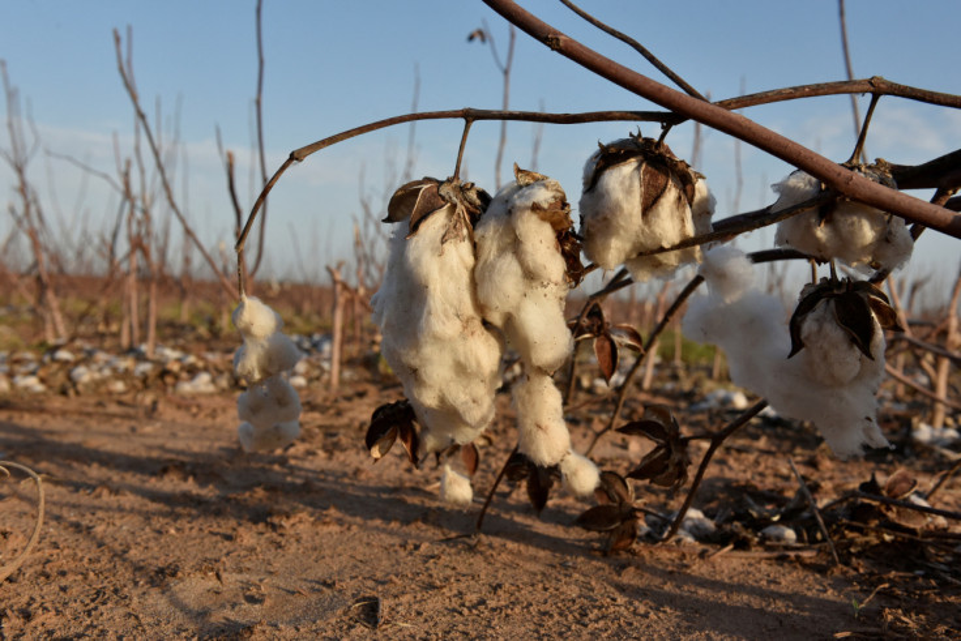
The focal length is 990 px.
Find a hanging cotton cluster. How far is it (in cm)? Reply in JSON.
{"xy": [532, 312], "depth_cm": 38.1}
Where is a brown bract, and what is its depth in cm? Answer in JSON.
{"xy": [846, 311], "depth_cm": 40.0}
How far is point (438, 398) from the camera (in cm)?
40.3
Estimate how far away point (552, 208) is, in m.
0.368
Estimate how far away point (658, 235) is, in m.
0.372
